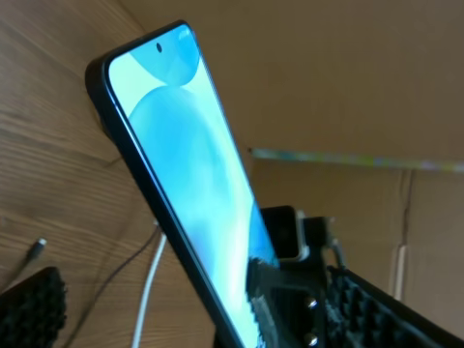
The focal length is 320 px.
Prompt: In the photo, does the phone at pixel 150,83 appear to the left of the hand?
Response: yes

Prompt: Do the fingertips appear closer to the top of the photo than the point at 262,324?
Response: yes

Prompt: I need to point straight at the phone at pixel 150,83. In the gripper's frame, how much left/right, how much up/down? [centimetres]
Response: 1.2 centimetres left, 5.3 centimetres up

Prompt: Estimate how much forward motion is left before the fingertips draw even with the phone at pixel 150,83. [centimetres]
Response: 3.9 centimetres

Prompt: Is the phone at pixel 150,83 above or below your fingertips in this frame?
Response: above

